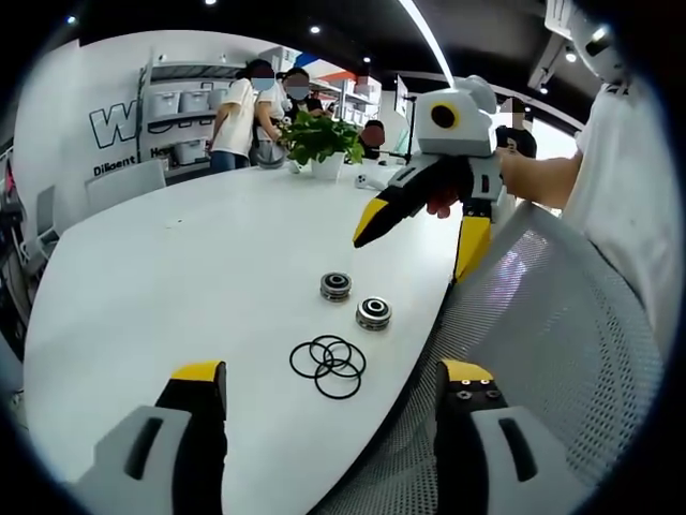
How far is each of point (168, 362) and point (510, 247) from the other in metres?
0.46

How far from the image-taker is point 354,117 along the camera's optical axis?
3657 millimetres

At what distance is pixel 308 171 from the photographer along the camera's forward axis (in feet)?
3.63

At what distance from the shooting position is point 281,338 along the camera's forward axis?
0.753 ft

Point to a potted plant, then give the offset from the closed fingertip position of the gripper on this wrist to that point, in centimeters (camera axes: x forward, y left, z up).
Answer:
(323,141), offset (70.2, 6.6, 54.2)

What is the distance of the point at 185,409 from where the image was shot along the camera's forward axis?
0.180ft

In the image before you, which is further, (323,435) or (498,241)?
(498,241)

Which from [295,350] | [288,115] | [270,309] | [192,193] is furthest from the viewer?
[288,115]

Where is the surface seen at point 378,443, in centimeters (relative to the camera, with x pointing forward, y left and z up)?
(14.6, -3.4, -15.6)

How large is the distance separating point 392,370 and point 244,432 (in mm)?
152

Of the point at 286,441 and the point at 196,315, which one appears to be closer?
the point at 286,441

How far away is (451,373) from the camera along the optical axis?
86 mm

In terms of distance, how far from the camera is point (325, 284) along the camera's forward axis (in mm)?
288

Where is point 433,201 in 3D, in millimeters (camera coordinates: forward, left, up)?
(220, -101, 64)

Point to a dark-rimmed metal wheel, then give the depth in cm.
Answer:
[374,311], 25.2 cm

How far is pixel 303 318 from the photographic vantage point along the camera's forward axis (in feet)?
0.85

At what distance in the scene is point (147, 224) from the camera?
45.1cm

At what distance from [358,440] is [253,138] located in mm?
1819

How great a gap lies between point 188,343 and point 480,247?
285mm
